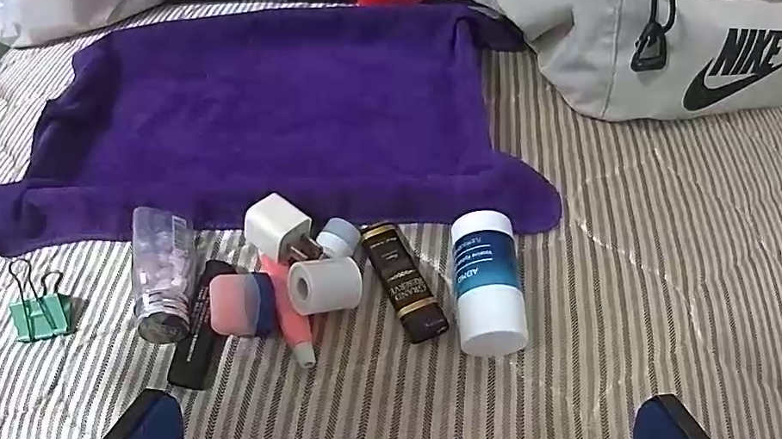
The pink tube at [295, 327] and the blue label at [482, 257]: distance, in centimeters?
10.7

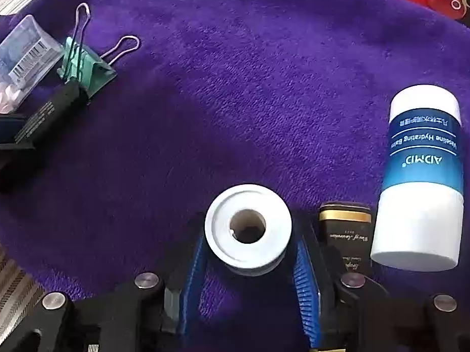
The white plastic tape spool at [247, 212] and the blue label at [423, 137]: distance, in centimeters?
7.5

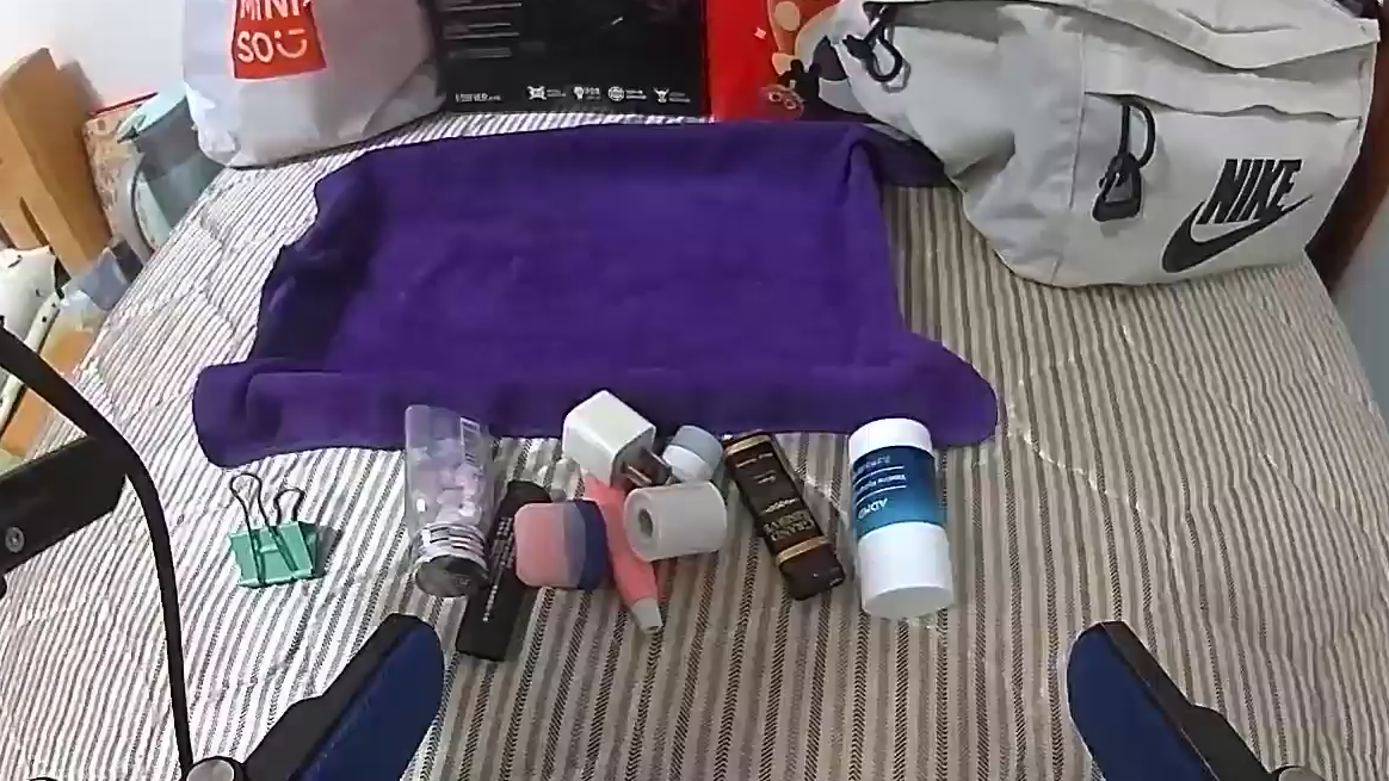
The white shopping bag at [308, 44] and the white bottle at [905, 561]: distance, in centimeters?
50.0

